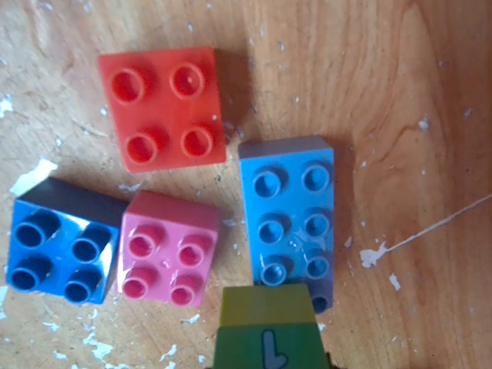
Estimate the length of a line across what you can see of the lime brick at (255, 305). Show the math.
Real size ≈ 3.0 cm
Endpoints: (221, 307), (311, 303)
Apparent size = √((311 − 221)² + (307 − 303)²) = 90 px
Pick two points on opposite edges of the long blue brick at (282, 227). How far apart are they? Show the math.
Real size ≈ 3.0 cm
Endpoints: (247, 231), (333, 222)
Apparent size = √((333 − 247)² + (231 − 222)²) = 86 px
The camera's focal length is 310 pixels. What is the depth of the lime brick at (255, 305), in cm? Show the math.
Depth = focal length × real size ÷ apparent size = 310 × 3.0 ÷ 90 = 10.3 cm
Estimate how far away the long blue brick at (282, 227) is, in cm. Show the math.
Depth = focal length × real size ÷ apparent size = 310 × 3.0 ÷ 86 = 10.8 cm
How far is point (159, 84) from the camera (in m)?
0.087
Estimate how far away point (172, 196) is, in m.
0.121
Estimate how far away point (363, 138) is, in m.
0.122
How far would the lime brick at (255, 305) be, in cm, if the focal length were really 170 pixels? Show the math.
Depth = focal length × real size ÷ apparent size = 170 × 3.0 ÷ 90 = 5.7 cm
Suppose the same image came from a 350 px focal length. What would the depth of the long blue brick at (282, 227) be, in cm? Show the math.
Depth = focal length × real size ÷ apparent size = 350 × 3.0 ÷ 86 = 12.2 cm
